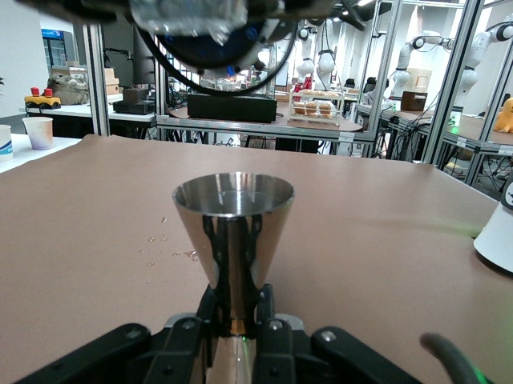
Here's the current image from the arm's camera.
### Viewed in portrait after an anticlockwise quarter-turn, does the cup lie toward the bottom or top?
bottom

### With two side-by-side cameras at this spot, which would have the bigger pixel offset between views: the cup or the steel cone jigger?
the steel cone jigger

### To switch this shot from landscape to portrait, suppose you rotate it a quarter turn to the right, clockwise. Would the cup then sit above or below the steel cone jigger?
above

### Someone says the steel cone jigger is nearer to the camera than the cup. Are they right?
yes

